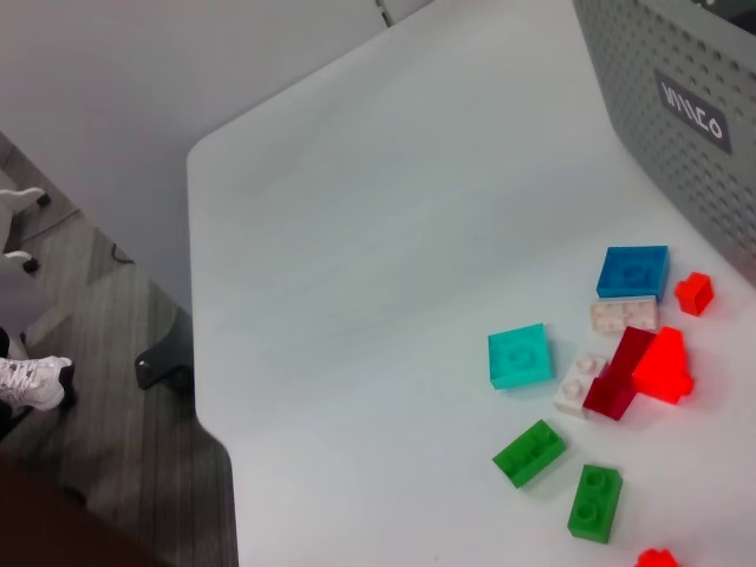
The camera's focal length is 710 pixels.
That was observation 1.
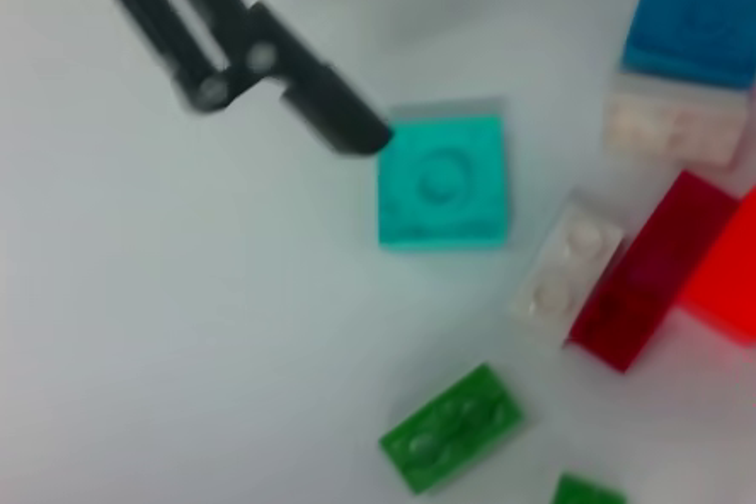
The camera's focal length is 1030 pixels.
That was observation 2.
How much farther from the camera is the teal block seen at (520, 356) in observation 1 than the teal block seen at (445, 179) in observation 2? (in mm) 128
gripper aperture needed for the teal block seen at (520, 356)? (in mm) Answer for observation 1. 34
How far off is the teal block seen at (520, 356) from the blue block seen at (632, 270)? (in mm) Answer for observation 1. 75
